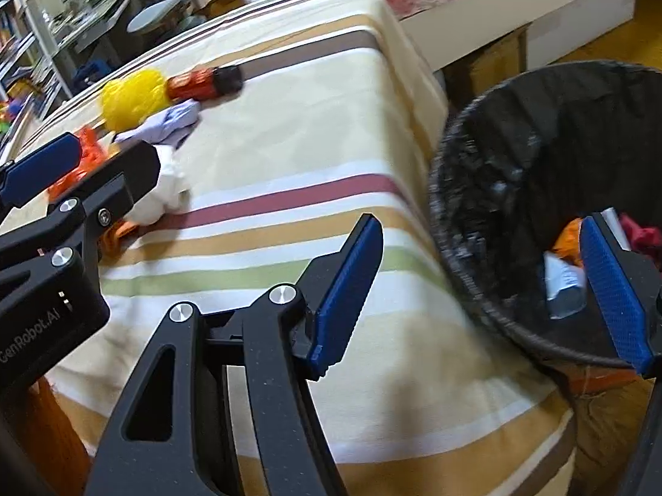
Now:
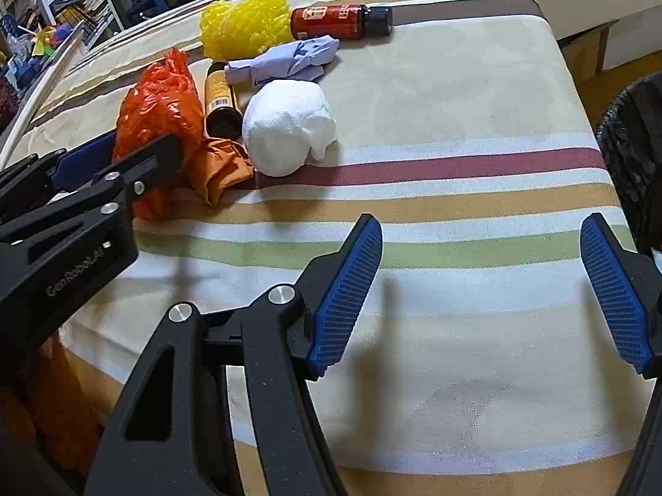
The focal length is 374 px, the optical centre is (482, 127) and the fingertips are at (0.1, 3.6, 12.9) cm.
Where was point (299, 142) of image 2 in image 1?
[152, 198]
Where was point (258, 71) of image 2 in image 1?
[138, 139]
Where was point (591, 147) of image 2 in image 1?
[376, 172]
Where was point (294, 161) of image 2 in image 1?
[152, 213]
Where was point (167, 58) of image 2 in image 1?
[81, 135]
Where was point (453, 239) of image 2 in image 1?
[254, 264]
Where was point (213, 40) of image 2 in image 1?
[110, 116]
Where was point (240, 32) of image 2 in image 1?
[125, 107]
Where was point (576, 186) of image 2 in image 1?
[352, 211]
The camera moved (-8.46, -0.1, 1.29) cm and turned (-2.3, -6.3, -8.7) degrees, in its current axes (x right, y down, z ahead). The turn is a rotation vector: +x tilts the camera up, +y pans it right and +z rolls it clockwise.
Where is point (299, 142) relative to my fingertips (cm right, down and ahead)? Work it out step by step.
Match in image 1: (152, 198)
Lens distortion: too large to triangulate
Estimated depth ≈ 13.9 cm
Right of the camera ≈ -7.4 cm
Down from the camera ≈ 0.6 cm
From the fingertips = (right, down, depth) - fingertips = (-7.4, 0.6, 13.9) - (0.1, 3.6, 12.9) = (-7.5, -3.0, 1.0) cm
Between the fingers? no
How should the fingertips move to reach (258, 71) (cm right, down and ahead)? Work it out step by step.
Match in image 1: (138, 139)
Lens distortion: too large to triangulate
Estimated depth ≈ 18.9 cm
Right of the camera ≈ -13.2 cm
Down from the camera ≈ -3.3 cm
From the fingertips = (right, down, depth) - fingertips = (-13.2, -3.3, 18.9) - (0.1, 3.6, 12.9) = (-13.3, -6.9, 6.0) cm
Between the fingers? no
